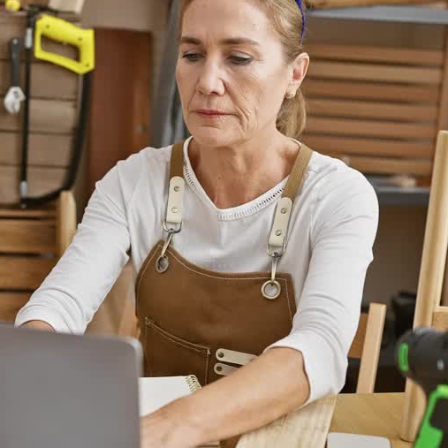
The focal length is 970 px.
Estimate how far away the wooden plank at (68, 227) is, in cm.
255.1
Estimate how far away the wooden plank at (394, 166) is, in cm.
302.7
